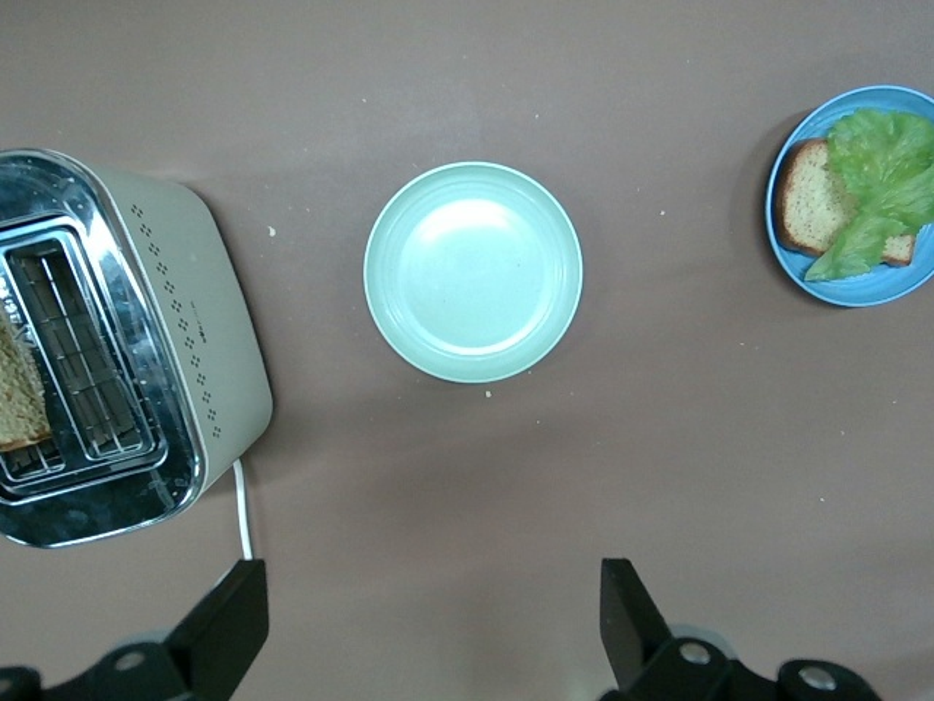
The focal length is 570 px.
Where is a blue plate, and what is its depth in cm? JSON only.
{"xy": [472, 263], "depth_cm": 52.9}
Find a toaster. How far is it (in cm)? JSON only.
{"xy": [121, 298], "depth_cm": 34.7}
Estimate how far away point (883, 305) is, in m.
0.561
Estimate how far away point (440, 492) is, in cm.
57.4
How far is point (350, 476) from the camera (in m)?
0.566
